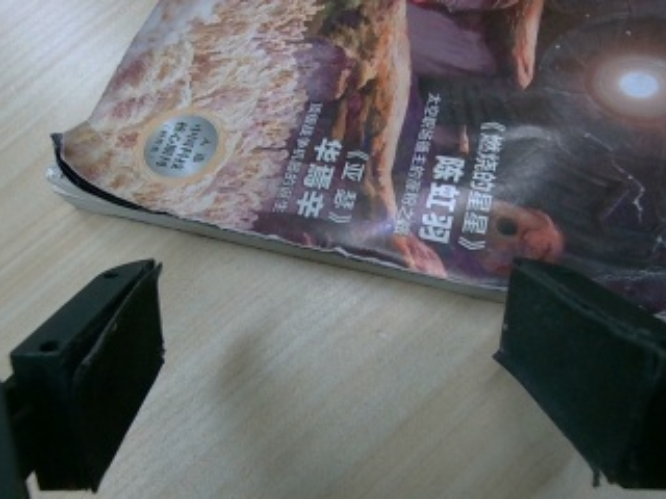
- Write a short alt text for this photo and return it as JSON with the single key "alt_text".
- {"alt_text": "A glossy magazine with Chinese text on its cover lies on a pale wooden surface, in front of two black gripper fingers."}
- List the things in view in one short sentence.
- A colourful magazine, a light wood-grain surface and two black gripper fingers are in view.
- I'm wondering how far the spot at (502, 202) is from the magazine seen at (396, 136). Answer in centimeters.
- Straight line: 3.4 cm.
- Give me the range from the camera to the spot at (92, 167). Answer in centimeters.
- It's roughly 13.7 cm from the lens.
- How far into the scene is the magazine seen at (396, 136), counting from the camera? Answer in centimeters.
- The magazine seen at (396, 136) sits about 13.0 cm away.
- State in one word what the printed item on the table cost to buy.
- Unknown
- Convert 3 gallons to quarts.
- 12 quarts
